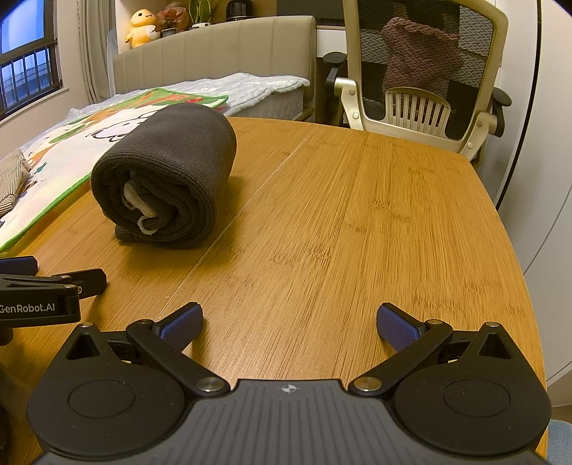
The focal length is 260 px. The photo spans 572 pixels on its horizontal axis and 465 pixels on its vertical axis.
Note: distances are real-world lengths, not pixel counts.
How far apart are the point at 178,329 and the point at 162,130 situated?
0.148 m

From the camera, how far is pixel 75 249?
19.3cm

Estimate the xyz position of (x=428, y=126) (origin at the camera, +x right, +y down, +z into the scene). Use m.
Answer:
(0.389, -0.324, 0.623)

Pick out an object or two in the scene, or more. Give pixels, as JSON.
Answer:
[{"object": "mesh office chair", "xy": [429, 72]}]

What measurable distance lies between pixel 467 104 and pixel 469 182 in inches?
19.29

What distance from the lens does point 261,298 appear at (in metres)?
0.162

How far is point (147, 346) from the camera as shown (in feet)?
0.222

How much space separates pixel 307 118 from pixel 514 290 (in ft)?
4.082

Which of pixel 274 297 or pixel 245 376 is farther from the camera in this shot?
pixel 274 297

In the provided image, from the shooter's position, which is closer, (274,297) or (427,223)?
(274,297)

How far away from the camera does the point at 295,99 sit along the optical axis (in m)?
1.009

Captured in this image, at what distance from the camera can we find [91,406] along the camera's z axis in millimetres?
37

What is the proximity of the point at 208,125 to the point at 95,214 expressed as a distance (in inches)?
6.39

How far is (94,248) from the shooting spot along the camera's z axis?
0.195m

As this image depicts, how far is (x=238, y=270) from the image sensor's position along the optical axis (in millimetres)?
179

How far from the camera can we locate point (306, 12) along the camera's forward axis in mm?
1142

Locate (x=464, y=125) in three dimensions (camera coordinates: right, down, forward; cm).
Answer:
(50.2, -33.5, 59.1)

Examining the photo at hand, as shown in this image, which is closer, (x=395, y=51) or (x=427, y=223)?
(x=427, y=223)
